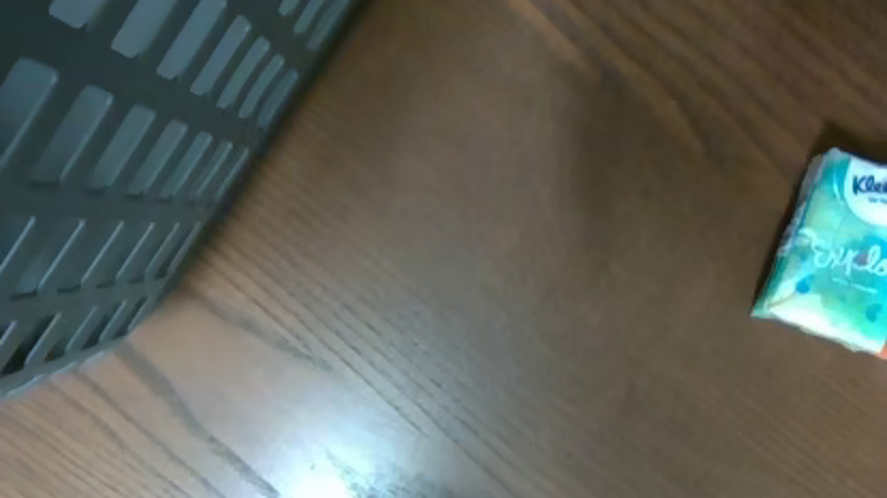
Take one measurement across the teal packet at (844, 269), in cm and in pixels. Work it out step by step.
Physical span ≈ 7.3 cm
Edge pixels: (821, 335), (883, 165)
Span in pixels = √((883 − 821)² + (335 − 165)²) = 181 px
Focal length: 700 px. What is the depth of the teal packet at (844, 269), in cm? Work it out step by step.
Distance = focal length × physical span / span in pixels = 700 × 7.3 / 181 = 28.2 cm
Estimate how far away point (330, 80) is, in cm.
32.0
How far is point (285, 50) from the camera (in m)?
0.246
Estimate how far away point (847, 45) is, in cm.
30.4
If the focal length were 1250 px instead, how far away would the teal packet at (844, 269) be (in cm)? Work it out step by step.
Distance = focal length × physical span / span in pixels = 1250 × 7.3 / 181 = 50.4 cm
